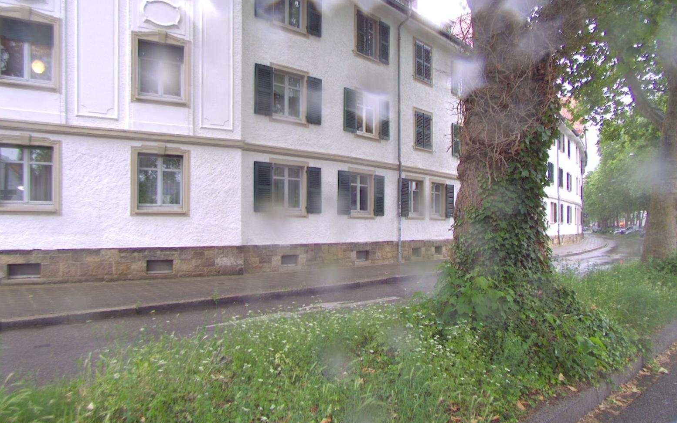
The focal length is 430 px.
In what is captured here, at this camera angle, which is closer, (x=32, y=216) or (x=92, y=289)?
(x=92, y=289)

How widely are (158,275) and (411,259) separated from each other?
34.1ft

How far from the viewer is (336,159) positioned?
15.4 m

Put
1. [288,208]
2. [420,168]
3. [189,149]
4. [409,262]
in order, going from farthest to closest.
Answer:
[420,168], [409,262], [288,208], [189,149]

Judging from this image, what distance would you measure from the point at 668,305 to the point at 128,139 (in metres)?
11.8

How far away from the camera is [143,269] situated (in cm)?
1141

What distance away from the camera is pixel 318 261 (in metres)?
14.7

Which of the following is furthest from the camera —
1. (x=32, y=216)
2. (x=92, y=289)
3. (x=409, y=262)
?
(x=409, y=262)

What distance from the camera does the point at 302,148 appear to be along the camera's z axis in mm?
14337

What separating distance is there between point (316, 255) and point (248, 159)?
12.6ft

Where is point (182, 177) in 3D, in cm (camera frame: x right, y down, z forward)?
(-440, -93, 1210)

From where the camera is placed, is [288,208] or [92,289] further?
[288,208]

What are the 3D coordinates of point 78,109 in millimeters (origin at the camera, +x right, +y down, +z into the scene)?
(-6669, -2511, 10915)

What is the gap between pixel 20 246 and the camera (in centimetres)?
1028

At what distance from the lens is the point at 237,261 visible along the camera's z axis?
41.2ft

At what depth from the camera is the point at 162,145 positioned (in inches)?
463

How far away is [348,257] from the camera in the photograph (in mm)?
15680

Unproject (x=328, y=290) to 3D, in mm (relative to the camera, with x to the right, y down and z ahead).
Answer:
(-266, 1963, 11114)

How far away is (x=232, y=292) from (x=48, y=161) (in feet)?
19.5

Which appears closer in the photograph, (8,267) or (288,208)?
(8,267)

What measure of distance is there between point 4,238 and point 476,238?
11.0m

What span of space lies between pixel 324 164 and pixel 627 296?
389 inches

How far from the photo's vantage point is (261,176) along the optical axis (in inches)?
527
